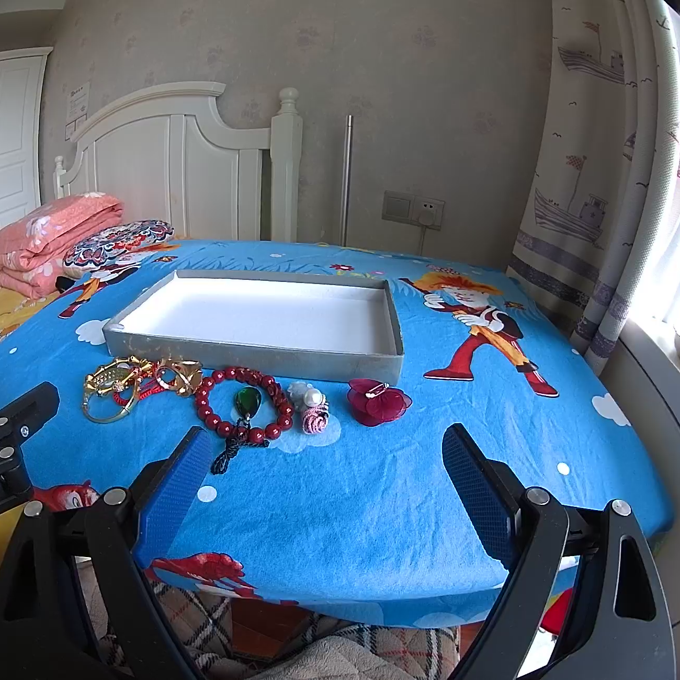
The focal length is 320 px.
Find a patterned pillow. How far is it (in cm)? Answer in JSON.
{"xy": [120, 239], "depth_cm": 74.5}
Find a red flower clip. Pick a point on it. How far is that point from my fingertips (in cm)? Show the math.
Where the fingertips would meet: pixel (330, 434), depth ≈ 12.9 cm
Red flower clip: pixel (376, 402), depth ≈ 23.3 cm
Forward = object depth - fingertip depth = 23.3 - 12.9 = 10.4 cm
Right of the fingertips ≈ 3.5 cm
Down from the fingertips ≈ 0.5 cm
Total distance = sqrt(forward^2 + right^2 + down^2) = sqrt(10.4^2 + 3.5^2 + 0.5^2) = 11.0 cm
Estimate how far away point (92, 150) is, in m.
1.03
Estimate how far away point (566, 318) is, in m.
0.51
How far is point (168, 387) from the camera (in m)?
0.25
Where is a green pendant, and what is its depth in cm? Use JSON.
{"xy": [248, 400], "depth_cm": 24.9}
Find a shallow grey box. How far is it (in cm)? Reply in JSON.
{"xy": [312, 327], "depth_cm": 35.3}
